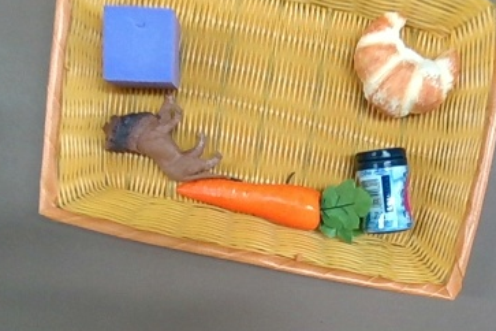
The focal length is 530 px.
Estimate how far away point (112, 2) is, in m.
0.49
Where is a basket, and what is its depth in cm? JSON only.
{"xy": [273, 3], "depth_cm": 51.3}
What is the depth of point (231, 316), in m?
0.55
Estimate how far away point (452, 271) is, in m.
0.50
